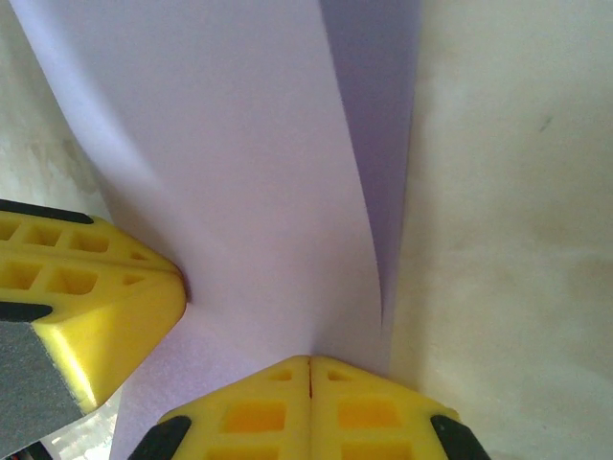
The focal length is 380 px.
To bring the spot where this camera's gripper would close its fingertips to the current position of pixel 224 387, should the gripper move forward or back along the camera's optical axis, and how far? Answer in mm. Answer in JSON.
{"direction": "back", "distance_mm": 19}

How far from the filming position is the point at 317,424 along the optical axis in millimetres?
61

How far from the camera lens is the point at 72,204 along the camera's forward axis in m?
0.159

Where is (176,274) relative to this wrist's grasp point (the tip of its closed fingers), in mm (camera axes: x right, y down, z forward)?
(-40, -23, 22)

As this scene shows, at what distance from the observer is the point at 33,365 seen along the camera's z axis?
0.287 ft

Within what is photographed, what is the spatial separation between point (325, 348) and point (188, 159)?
0.201 ft

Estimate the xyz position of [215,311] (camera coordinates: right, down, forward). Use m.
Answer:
(-0.027, 0.023, 0.113)

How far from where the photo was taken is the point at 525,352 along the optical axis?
0.062 m

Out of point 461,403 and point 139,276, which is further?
point 139,276

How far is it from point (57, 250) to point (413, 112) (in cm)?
9.9

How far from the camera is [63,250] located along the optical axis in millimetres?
104

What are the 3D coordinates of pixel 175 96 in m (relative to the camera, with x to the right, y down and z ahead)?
(-0.035, -0.036, 0.099)

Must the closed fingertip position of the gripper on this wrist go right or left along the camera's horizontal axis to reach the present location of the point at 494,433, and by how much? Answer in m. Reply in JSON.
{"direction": "right", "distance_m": 0.034}

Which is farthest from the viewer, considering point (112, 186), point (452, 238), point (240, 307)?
point (112, 186)

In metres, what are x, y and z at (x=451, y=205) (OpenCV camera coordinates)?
(0.024, -0.005, 0.063)

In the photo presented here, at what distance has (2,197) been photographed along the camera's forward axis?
0.720ft

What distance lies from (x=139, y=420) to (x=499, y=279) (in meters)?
0.178

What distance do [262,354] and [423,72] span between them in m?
0.081

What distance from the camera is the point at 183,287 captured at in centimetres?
11.6

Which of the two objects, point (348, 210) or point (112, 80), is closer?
point (348, 210)

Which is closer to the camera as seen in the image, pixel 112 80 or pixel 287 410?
pixel 287 410

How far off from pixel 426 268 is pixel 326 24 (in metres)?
0.048

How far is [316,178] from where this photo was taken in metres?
0.078

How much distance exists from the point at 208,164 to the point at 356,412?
68mm

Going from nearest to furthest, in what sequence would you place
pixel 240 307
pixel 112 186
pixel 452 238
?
pixel 452 238, pixel 240 307, pixel 112 186

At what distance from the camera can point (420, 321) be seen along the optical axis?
7.2 cm

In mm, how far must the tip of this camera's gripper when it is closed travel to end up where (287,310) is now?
17
